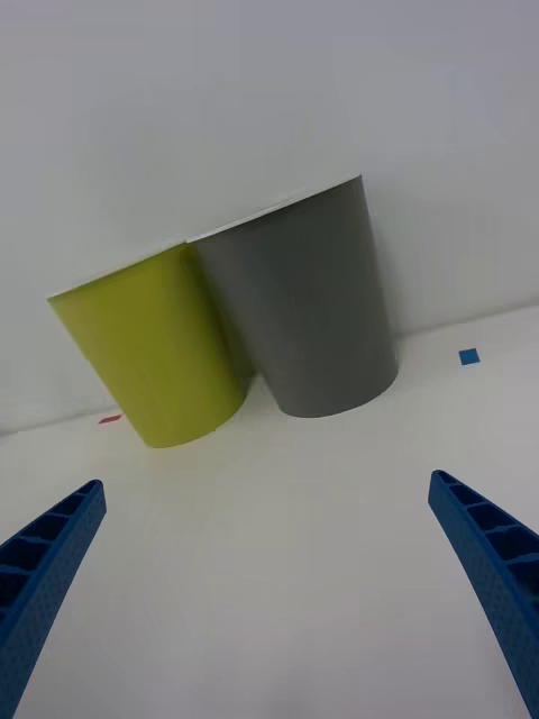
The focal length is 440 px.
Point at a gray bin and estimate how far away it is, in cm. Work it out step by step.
Location: (309, 298)
Opposite edges: (244, 336), (380, 282)
Apparent size = √((380 − 244)² + (336 − 282)²) = 146 px
Actual size ≈ 15.7 cm
Depth = focal length × actual size ÷ apparent size = 440 × 15.7 ÷ 146 = 47.3 cm
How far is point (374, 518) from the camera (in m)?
0.331
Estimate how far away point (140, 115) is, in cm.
55.5
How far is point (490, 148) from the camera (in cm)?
49.9
